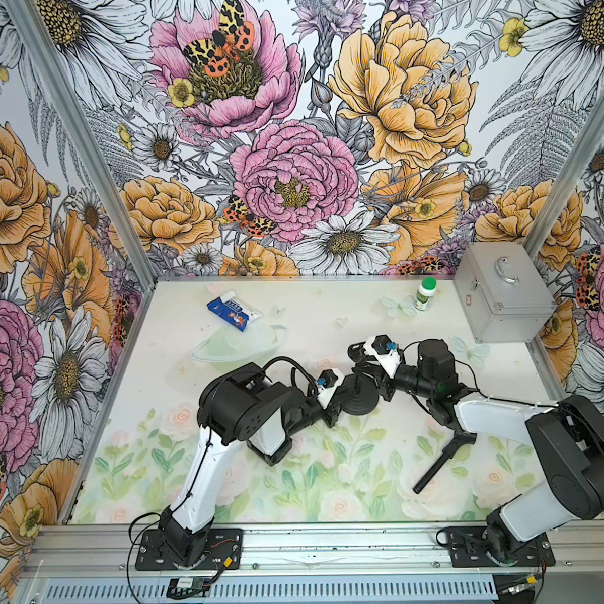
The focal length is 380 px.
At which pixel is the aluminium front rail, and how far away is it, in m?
(270, 545), 0.774 m
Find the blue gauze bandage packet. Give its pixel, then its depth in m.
(239, 315), 1.098 m
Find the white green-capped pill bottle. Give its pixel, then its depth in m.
(427, 289), 1.091 m
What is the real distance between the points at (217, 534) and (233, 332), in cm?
51.1
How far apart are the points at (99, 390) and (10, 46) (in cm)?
75.7
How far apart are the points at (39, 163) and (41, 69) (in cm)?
19.0
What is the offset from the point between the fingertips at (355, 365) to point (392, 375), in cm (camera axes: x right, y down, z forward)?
7.0, 1.0, -8.1
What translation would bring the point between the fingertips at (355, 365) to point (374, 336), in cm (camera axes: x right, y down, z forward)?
2.8, -7.3, -10.0
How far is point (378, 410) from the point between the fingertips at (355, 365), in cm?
15.5
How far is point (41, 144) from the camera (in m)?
0.782
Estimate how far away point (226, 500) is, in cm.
81.5
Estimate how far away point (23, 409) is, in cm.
73.8
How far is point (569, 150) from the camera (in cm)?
95.3
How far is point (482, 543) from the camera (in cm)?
75.8
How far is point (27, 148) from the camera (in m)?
0.745
